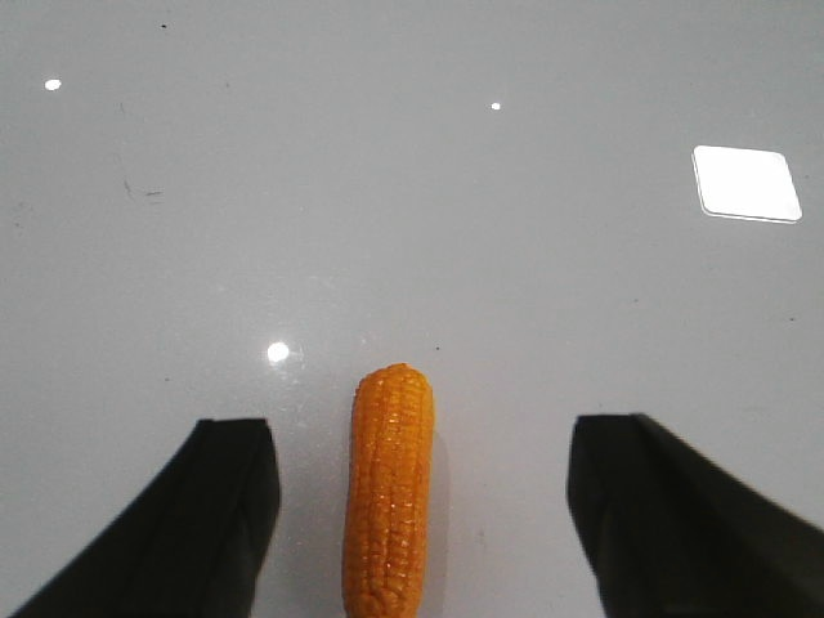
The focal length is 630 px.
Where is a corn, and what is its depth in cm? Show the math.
Location: (393, 415)
Edge pixels: (349, 489), (428, 494)
Apparent size = √((428 - 349)² + (494 - 489)²) = 79 px
Physical size ≈ 3.8 cm
Distance from the camera = focal length · physical size / apparent size = 630 · 3.8 / 79 = 30.3 cm
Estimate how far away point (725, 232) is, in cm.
45.4
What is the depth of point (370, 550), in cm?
28.8
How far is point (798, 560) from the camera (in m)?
0.072
